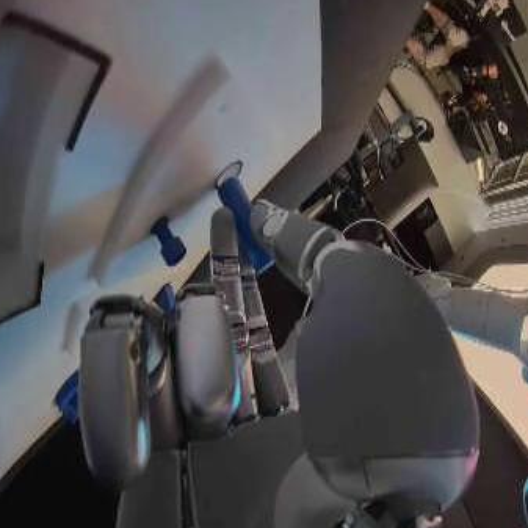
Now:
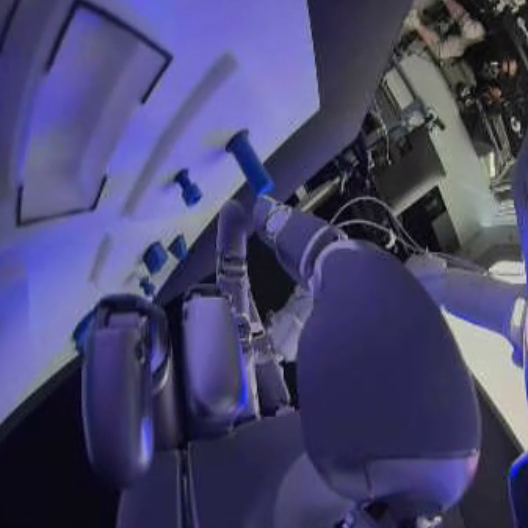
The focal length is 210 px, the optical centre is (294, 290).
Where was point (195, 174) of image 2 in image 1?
[178, 219]
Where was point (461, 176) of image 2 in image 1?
[451, 184]
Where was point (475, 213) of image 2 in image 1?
[467, 220]
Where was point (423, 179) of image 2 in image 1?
[415, 192]
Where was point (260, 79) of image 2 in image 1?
[258, 95]
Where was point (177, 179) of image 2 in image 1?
[155, 230]
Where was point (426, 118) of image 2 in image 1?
[416, 129]
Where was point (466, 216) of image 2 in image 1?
[457, 224]
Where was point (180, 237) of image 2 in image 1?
[166, 286]
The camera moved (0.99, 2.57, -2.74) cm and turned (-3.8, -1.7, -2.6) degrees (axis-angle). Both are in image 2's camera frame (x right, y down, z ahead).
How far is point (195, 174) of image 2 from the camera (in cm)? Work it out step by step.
In image 1: (178, 219)
Lens distortion: too large to triangulate
Estimated depth ≈ 14.3 cm
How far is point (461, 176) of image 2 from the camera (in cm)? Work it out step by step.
In image 1: (451, 184)
Lens distortion: too large to triangulate
Estimated depth ≈ 211.7 cm
